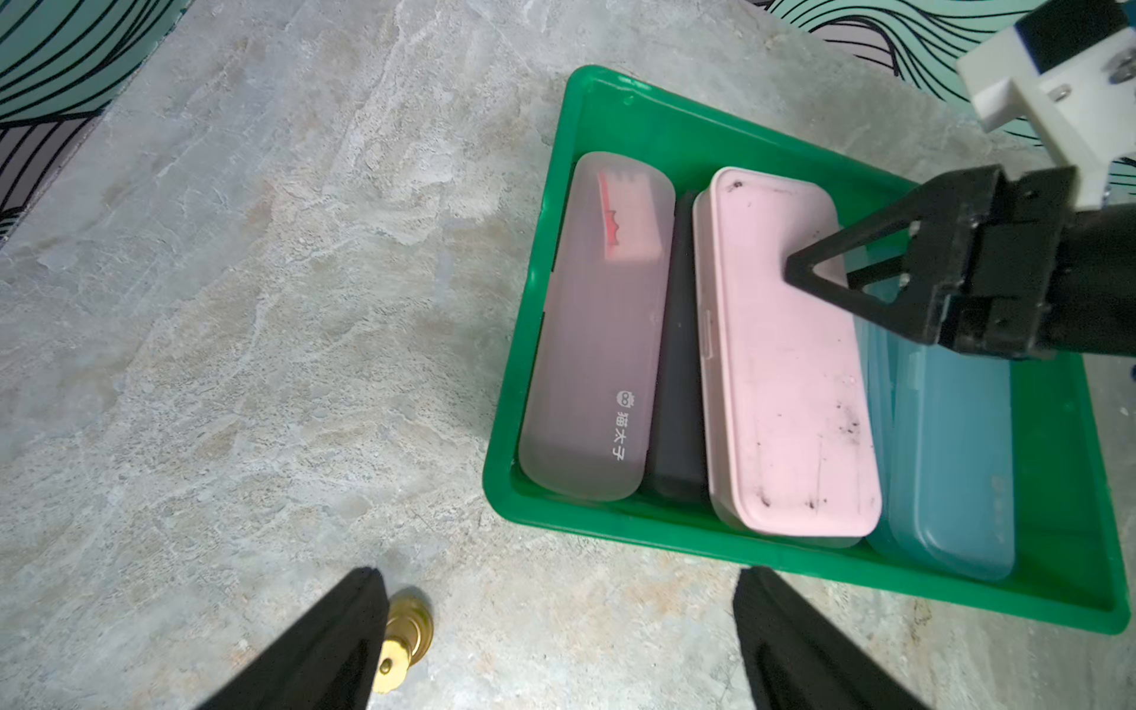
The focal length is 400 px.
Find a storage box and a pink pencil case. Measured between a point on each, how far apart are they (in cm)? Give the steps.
Storage box: at (614, 528), depth ~ 17.8 cm
Pink pencil case: at (787, 394), depth ~ 22.4 cm
Offset across the image ~ 11.6 cm
Depth offset = 22.4 - 17.8 = 4.6 cm
Distance = sqrt(offset across the image**2 + depth offset**2) = sqrt(11.6**2 + 4.6**2) = 12.5 cm
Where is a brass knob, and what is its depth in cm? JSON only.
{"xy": [403, 639], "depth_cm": 17.3}
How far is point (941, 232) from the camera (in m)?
0.182
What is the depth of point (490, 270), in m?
0.262
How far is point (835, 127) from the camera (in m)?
0.371
